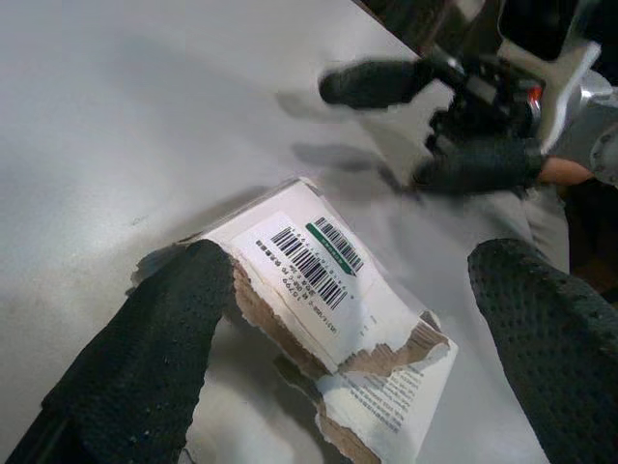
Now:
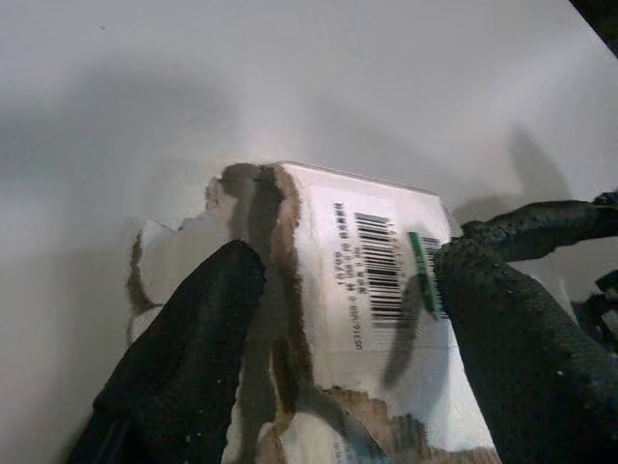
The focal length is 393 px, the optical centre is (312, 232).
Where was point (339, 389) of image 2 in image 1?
moved
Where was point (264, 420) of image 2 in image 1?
on the gripper
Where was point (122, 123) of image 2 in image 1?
out of view
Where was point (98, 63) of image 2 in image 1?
out of view
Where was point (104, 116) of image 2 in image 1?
out of view
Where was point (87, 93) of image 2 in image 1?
out of view
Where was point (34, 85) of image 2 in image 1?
out of view
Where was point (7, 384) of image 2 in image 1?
out of view
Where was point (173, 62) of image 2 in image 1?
out of view
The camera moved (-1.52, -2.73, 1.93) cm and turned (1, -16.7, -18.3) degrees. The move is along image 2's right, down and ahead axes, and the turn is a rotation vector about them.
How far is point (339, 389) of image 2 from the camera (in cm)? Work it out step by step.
Match in image 1: it moved, so can't triangulate
Depth by eye ~ 8.7 cm
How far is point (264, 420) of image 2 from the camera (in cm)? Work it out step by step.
Match in image 1: it moves with the camera, so can't triangulate
Depth by eye ~ 9.5 cm
